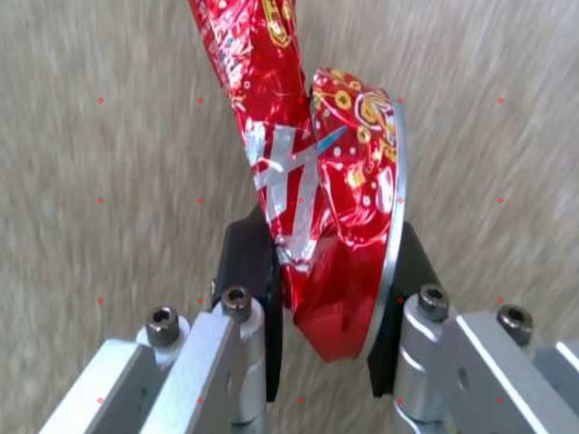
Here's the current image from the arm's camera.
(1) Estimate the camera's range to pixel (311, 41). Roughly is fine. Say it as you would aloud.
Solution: Eighteen centimetres.
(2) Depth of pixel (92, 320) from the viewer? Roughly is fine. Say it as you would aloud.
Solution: Eighteen centimetres.
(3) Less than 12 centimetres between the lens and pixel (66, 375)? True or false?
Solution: False.
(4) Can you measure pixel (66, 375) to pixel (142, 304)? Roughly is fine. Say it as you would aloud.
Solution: Four centimetres.
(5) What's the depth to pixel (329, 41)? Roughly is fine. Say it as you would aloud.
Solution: Eighteen centimetres.
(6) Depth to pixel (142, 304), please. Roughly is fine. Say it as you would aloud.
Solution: Eighteen centimetres.
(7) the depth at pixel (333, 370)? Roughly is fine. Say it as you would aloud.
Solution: Nineteen centimetres.
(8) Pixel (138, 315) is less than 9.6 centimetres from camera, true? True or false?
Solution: False.
